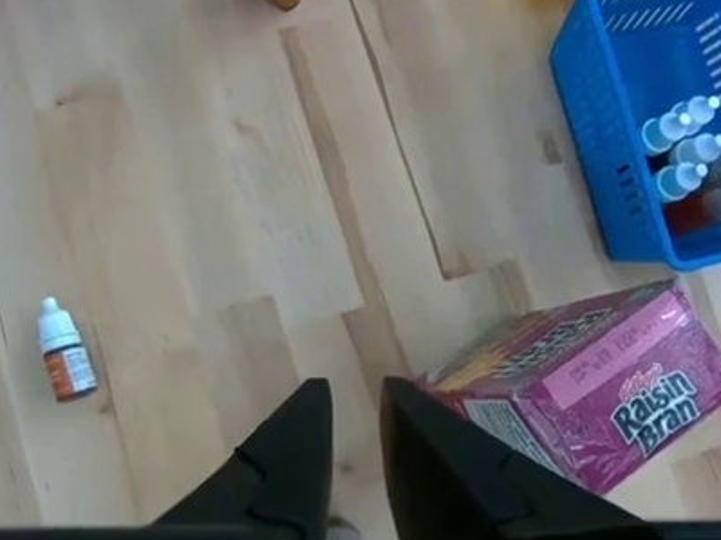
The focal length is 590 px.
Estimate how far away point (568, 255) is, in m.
0.317
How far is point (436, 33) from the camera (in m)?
0.323
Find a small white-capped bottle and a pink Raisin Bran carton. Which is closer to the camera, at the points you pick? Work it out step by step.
Small white-capped bottle: at (58, 338), depth ≈ 26.6 cm
Pink Raisin Bran carton: at (593, 376), depth ≈ 17.9 cm
Depths: 17.9 < 26.6
Closer to the camera: pink Raisin Bran carton
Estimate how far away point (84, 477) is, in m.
0.276
